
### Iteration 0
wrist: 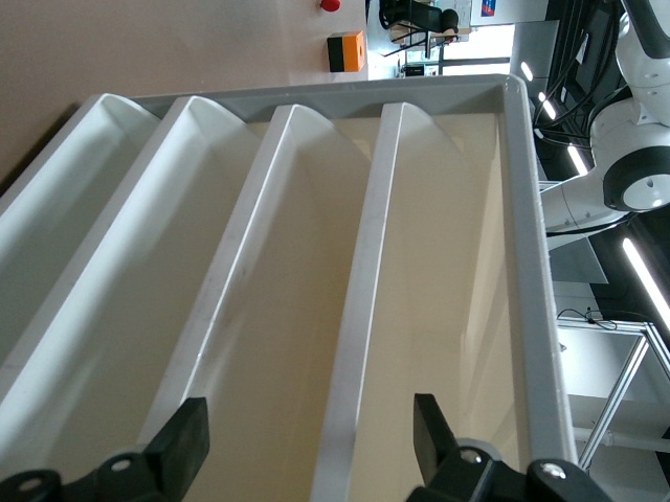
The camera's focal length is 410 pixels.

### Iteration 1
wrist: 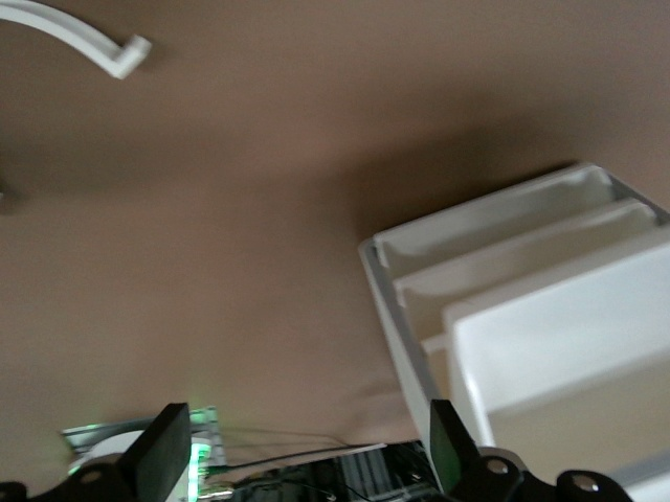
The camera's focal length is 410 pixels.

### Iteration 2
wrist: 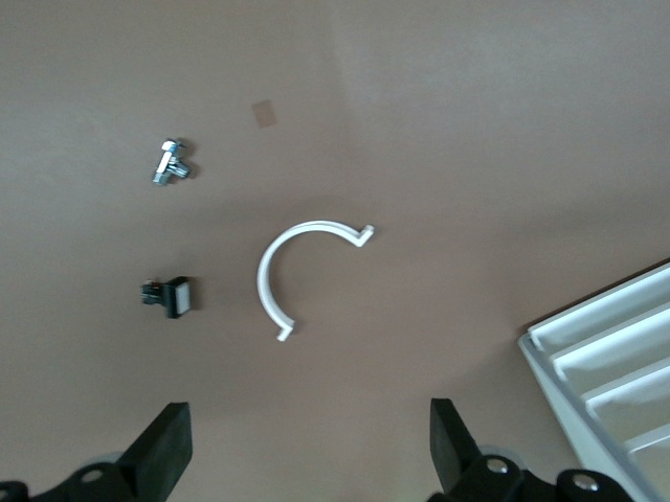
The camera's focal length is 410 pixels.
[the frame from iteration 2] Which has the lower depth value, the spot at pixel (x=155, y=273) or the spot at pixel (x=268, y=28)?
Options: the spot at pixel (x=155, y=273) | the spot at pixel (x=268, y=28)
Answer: the spot at pixel (x=268, y=28)
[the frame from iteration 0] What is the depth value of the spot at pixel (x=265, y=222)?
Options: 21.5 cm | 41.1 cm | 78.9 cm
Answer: 21.5 cm
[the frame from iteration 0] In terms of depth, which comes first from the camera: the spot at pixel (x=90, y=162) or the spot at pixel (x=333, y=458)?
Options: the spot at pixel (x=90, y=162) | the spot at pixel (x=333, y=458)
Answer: the spot at pixel (x=333, y=458)
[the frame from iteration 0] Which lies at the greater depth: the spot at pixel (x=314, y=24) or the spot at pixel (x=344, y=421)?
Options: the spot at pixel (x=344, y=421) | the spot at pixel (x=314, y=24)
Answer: the spot at pixel (x=314, y=24)
